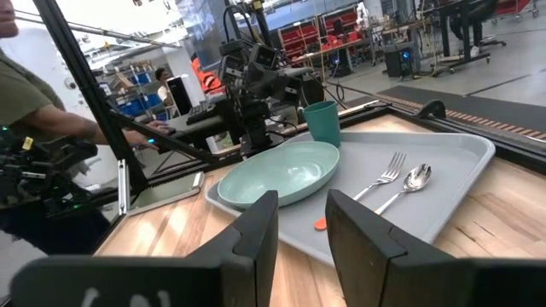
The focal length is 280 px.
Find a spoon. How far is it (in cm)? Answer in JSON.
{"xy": [418, 178], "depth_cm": 43.0}
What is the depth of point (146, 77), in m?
3.57
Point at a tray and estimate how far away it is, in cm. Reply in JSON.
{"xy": [457, 153], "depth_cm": 45.8}
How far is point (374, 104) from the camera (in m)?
0.85
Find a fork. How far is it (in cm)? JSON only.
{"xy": [389, 176], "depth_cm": 46.2}
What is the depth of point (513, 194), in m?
0.34
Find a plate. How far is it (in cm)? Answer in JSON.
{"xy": [293, 169], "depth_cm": 60.5}
